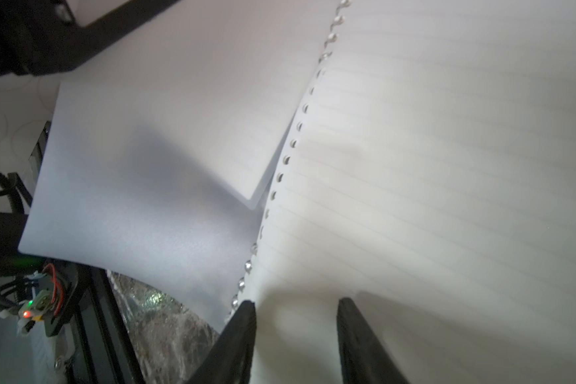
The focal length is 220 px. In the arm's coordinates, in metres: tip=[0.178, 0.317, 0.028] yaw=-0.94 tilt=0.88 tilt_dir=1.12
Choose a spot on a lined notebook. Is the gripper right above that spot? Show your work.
Lined notebook: at (439, 212)
Spot straight below the gripper: (311, 305)
Gap right in the picture ≈ 0.057 m
Gap up in the picture ≈ 0.038 m
Picture right, in the arm's axes = (cos(yaw), sin(yaw)) = (cos(-0.94), sin(-0.94)) = (0.590, -0.808)
Picture up, in the arm's axes = (-sin(yaw), cos(yaw)) = (0.808, 0.590)
Move = gap right × picture right + gap up × picture up = 0.057 × (0.590, -0.808) + 0.038 × (0.808, 0.590) = (0.064, -0.024) m
Target = tip + move = (0.178, 0.317) + (0.064, -0.024) = (0.242, 0.293) m
Distance to move = √(0.064² + (-0.024)²) = 0.068 m
Lined up (within 0.02 m)? 0.068 ≥ 0.02, so no
